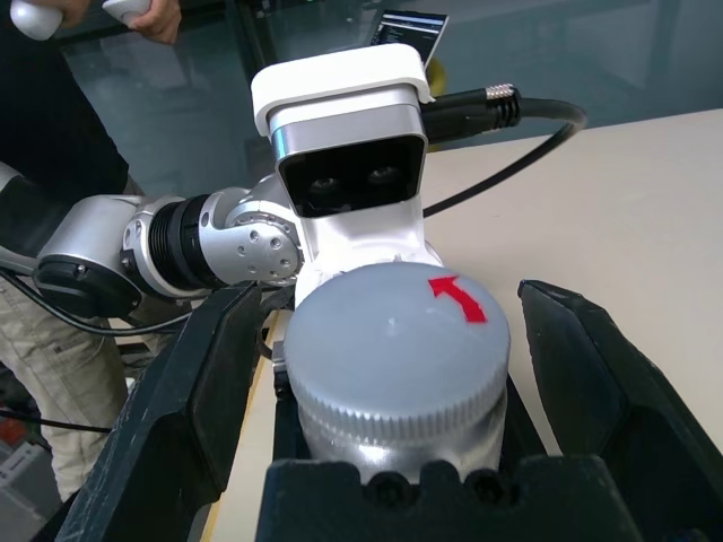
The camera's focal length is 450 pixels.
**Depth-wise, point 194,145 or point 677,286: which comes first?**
point 677,286

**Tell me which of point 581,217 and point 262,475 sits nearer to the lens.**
point 262,475

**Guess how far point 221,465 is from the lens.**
8.8 cm

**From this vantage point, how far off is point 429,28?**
66.0 cm

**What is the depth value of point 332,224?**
16.6 cm

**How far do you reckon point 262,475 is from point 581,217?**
40.2 cm

